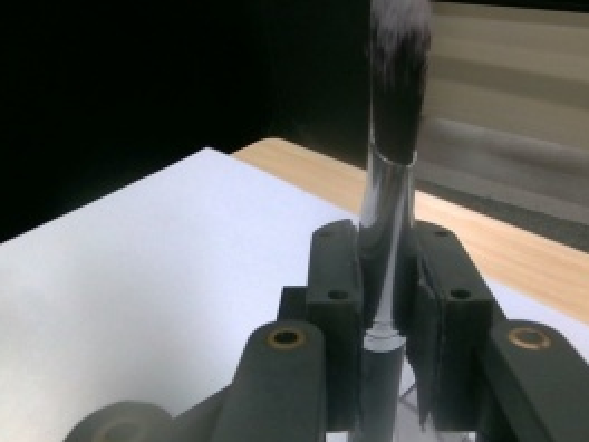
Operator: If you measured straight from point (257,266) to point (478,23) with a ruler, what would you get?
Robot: 49.7 inches
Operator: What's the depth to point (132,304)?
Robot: 16.6 inches
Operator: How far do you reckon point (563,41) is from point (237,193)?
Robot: 44.2 inches
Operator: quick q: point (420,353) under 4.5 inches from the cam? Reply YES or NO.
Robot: YES
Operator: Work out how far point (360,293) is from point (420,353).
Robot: 0.7 inches
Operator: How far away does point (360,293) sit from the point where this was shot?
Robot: 3.0 inches
